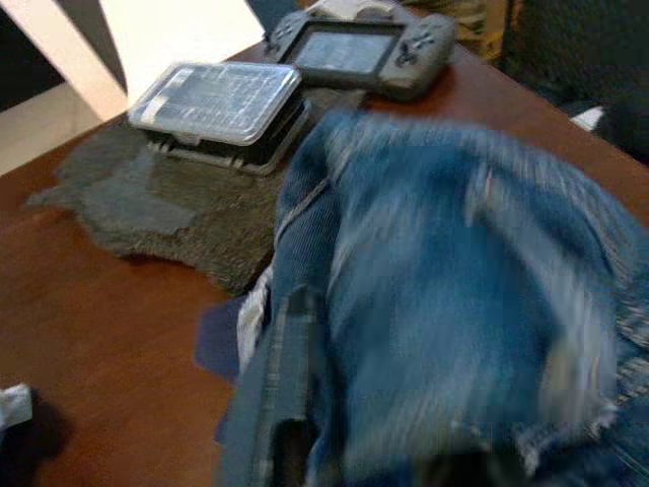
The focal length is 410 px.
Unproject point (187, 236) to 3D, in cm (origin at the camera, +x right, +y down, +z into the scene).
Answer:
(-11.2, -0.5, 33.1)

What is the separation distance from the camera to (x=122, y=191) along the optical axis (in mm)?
380

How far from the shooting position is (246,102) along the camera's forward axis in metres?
0.34

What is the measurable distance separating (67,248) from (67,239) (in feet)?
0.04

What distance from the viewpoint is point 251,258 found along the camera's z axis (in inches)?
12.05

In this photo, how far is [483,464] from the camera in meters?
0.06

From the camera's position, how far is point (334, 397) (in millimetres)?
79

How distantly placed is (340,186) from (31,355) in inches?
12.49

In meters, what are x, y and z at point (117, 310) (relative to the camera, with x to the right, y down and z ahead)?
(-0.162, 0.053, 0.320)

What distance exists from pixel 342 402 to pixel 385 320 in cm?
1.8

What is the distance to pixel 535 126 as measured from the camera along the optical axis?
323mm

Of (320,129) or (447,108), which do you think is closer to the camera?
(320,129)

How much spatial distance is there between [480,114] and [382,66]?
97mm

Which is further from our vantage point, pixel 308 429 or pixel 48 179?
pixel 48 179

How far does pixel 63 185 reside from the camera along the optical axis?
41.7cm

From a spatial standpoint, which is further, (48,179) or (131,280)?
(48,179)

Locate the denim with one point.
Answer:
(445, 304)

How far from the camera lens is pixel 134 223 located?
350mm
